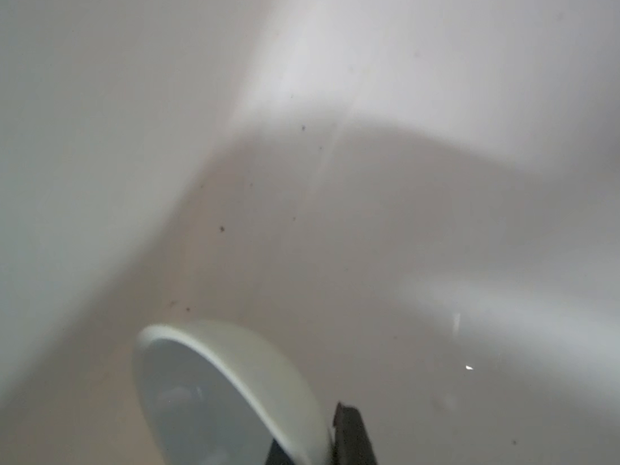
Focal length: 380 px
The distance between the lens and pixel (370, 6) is 8.6 cm.
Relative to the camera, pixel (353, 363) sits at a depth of 13.4 cm.
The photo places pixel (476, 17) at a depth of 8.0 cm.
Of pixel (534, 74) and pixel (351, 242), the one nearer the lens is pixel (534, 74).
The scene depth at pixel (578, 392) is 10.7 cm.
